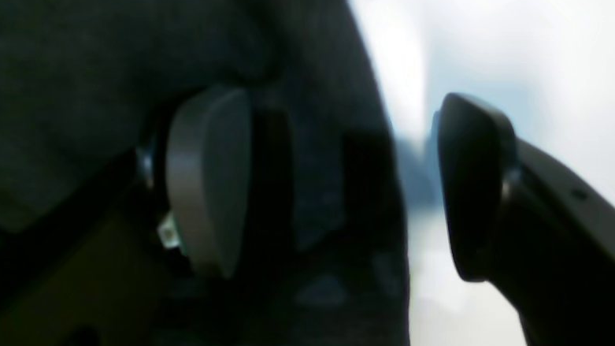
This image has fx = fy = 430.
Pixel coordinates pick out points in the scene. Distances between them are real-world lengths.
(1) How far off is the spot at (371, 324) from the spot at (47, 153)?
Solution: 122mm
(2) need distance the spot at (314, 173) to the spot at (276, 309)
Solution: 52mm
(3) Distance from camera to the spot at (371, 324): does it exceed 65mm? Write 1 for yes and 0 for no.
Solution: 1
(4) Please compute the straight-line distance between the spot at (11, 145) and the spot at (183, 290).
Solution: 75mm
(5) Which one's nearer, the spot at (583, 206) or the spot at (276, 309)?
Solution: The spot at (583, 206)
(6) Estimate the distance from the camera to the spot at (314, 173).
Solution: 131mm
(7) Tell me how far into the scene the spot at (11, 145) sits, measured from the camera.
Solution: 151mm
(8) What's the distance from my viewpoint to the spot at (47, 153)?
Solution: 150mm
